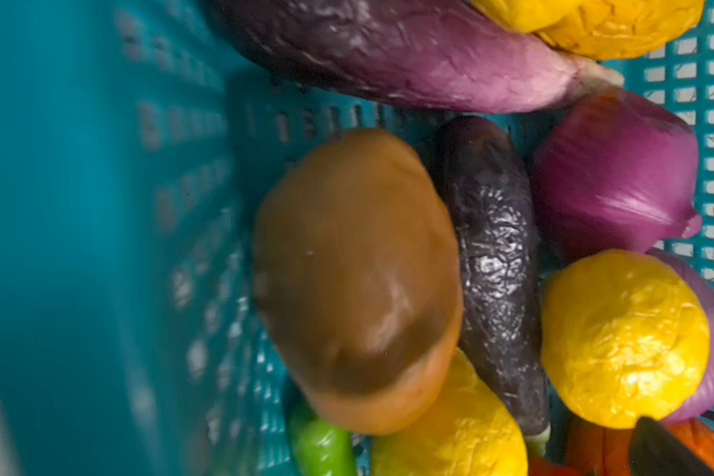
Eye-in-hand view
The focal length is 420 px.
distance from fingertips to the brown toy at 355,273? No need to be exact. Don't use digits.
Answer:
thirty-eight millimetres
